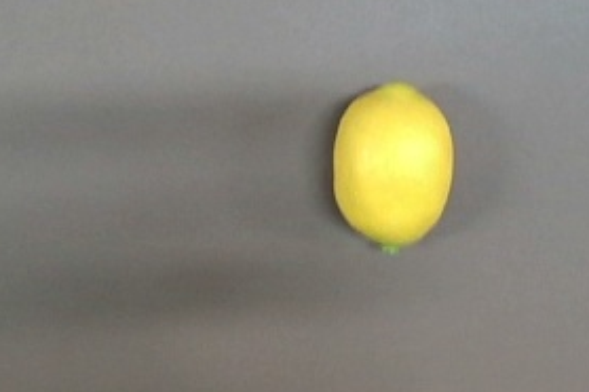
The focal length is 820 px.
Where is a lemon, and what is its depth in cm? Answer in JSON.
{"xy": [395, 140], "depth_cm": 40.9}
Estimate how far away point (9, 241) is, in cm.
48.6
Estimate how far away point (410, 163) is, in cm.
41.0
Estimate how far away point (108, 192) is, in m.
0.476
